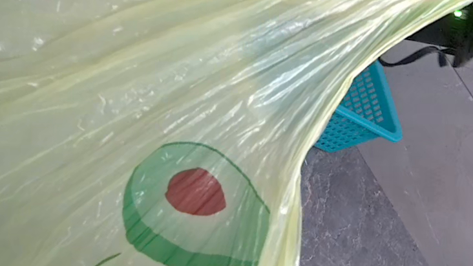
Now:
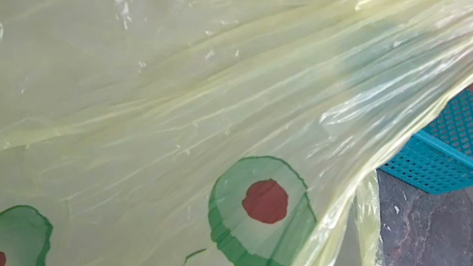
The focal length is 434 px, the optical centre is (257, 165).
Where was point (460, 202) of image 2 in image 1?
[355, 162]
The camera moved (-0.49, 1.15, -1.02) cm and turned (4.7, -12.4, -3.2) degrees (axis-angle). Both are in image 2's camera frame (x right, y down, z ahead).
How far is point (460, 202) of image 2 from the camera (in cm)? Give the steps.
Match in image 1: (355, 162)
Lens distortion: small
Corrected for the turn = (355, 162) rotated by (-4.7, 12.4, 3.2) degrees = (460, 208)
Parallax in y = 208 - 202 = 6 px, too small to triangulate
Estimated depth ≈ 67.8 cm
